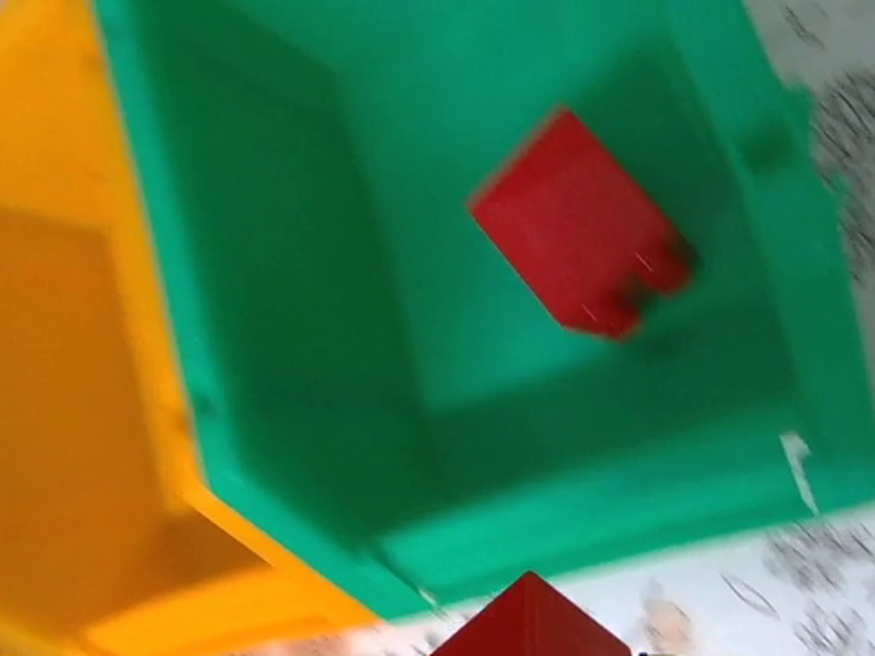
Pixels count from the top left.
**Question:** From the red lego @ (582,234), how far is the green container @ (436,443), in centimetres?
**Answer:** 8.0 cm

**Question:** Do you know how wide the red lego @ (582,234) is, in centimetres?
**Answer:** 4.2 cm

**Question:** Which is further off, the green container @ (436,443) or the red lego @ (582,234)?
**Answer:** The green container

